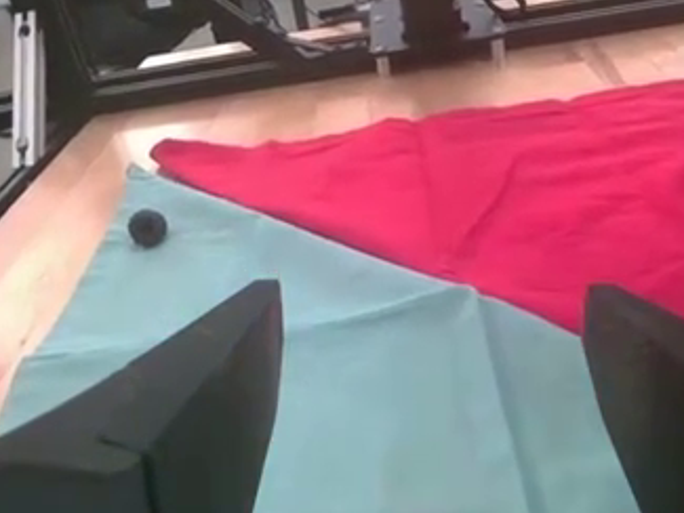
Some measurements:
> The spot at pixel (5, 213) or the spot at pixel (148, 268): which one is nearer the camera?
The spot at pixel (148, 268).
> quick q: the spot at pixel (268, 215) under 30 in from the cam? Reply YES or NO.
YES.
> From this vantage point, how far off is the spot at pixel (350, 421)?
11.0 in.
